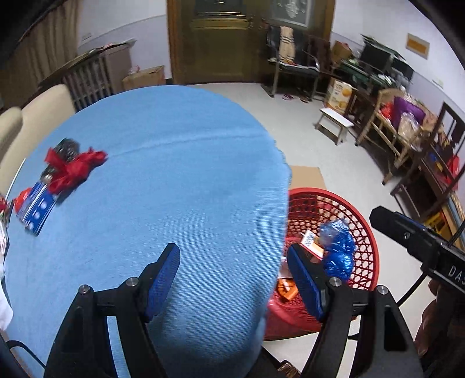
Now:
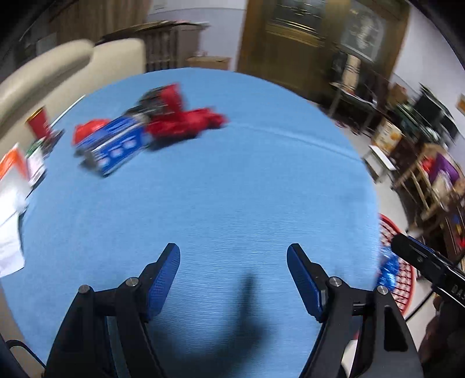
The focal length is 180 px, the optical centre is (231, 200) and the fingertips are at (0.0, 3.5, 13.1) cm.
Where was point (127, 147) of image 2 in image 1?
[42, 208]
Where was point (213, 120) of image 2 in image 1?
[94, 159]
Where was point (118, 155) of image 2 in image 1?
[38, 217]
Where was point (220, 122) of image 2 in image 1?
[102, 158]
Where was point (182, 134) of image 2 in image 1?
[73, 183]
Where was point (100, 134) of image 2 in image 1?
[26, 202]
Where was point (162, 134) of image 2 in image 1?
[59, 189]
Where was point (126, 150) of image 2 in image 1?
[42, 210]
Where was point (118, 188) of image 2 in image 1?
[46, 241]
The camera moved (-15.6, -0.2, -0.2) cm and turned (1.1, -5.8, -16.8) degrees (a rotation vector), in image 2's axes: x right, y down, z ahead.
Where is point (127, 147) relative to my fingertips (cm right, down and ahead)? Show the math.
Same point in image 1: (42, 208)
Lens distortion: too large to triangulate
Estimated depth ≈ 21.2 cm
Right of the camera ≈ -14.6 cm
Down from the camera ≈ -7.3 cm
From the fingertips = (right, down, depth) - fingertips = (-14.6, -7.3, 21.2) - (0.0, 3.5, 13.1) = (-14.6, -10.8, 8.1) cm
Between the fingers? no
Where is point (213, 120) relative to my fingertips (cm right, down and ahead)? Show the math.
Same point in image 1: (94, 159)
Lens distortion: too large to triangulate
Estimated depth ≈ 26.7 cm
Right of the camera ≈ -2.9 cm
Down from the camera ≈ -12.7 cm
From the fingertips = (right, down, depth) - fingertips = (-2.9, -12.7, 26.7) - (0.0, 3.5, 13.1) = (-2.9, -16.2, 13.6) cm
Between the fingers? no
